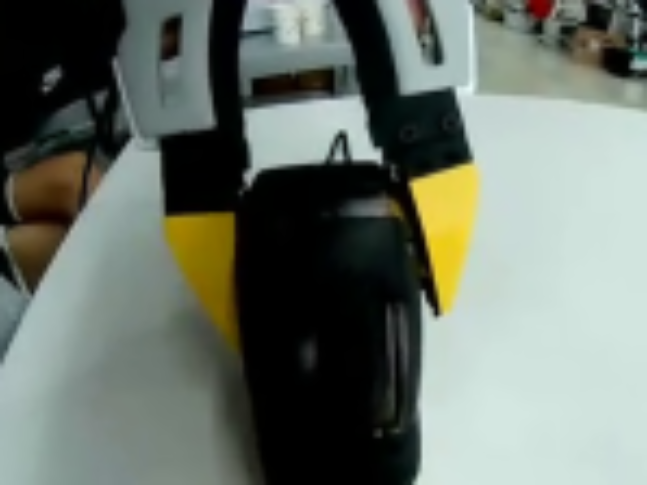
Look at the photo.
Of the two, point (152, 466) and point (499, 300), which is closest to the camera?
point (152, 466)
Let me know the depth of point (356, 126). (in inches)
14.8 inches
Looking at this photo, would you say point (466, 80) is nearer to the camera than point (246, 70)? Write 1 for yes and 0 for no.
1
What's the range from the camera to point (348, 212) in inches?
4.2 inches
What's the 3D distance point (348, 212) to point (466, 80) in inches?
2.2 inches
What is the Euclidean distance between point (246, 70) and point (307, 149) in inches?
23.4 inches
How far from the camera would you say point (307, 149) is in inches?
13.5 inches
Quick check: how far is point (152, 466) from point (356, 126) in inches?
12.0 inches
